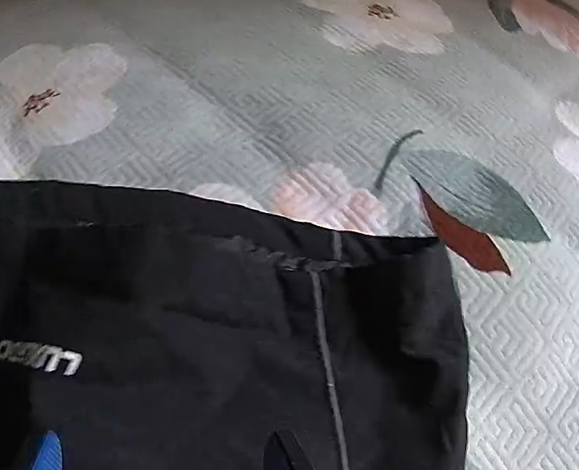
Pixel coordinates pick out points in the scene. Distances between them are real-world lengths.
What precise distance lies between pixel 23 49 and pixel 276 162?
39.6 cm

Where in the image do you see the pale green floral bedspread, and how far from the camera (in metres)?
[563,388], 0.339 metres

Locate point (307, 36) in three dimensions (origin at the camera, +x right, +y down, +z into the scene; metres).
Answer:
(0.032, -0.238, 0.558)

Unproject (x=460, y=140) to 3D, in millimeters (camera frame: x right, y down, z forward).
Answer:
(176, -98, 473)

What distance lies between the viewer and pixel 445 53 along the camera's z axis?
559mm

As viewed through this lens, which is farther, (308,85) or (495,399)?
(308,85)

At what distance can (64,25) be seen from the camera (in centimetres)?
58.0

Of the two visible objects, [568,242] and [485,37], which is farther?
[485,37]

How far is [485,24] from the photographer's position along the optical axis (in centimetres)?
61.3

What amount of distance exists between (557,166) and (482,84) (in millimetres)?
130

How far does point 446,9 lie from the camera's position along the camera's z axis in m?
0.626

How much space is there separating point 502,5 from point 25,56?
691mm

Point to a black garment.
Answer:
(83, 388)

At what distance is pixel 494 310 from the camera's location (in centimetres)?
37.1

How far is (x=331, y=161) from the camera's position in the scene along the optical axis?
1.457 feet

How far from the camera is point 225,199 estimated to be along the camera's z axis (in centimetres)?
41.4

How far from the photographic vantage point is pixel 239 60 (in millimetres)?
526

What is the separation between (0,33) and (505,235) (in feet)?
2.245
